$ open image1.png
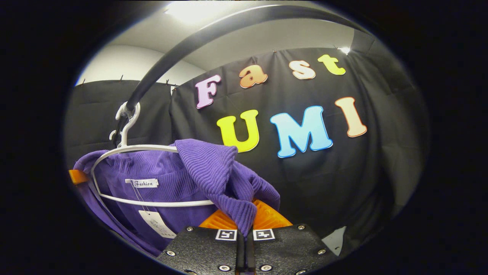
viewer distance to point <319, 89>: 0.67 m
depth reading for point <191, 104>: 1.05 m
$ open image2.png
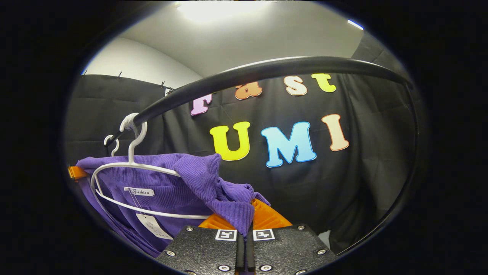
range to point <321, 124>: 0.77 m
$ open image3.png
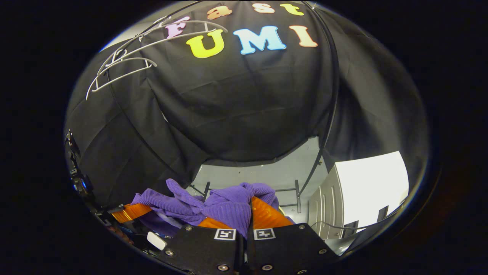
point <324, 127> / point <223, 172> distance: 1.16 m
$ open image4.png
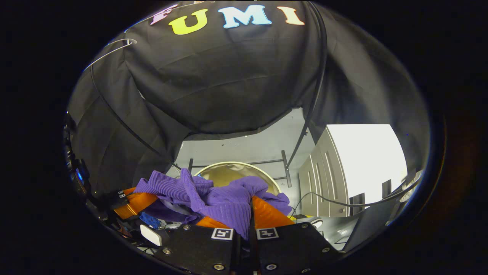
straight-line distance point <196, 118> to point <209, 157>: 0.41 m
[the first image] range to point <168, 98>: 1.13 m
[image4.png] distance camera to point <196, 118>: 1.03 m
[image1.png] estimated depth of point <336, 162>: 0.59 m
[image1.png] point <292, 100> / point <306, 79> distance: 0.25 m
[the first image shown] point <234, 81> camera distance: 0.93 m
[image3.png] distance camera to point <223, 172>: 1.14 m
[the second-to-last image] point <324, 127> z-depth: 1.06 m
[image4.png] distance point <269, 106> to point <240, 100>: 0.26 m
